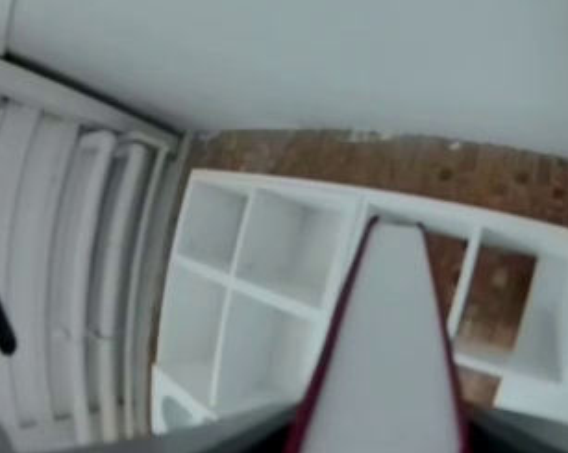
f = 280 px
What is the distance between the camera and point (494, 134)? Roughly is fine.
It's roughly 63 centimetres from the lens.

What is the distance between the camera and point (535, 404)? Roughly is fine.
It's roughly 33 centimetres from the lens.

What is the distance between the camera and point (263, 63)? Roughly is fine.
It's roughly 77 centimetres from the lens.

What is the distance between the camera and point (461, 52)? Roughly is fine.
It's roughly 45 centimetres from the lens.

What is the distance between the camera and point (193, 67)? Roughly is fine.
It's roughly 89 centimetres from the lens.

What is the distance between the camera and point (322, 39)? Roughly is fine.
It's roughly 59 centimetres from the lens.

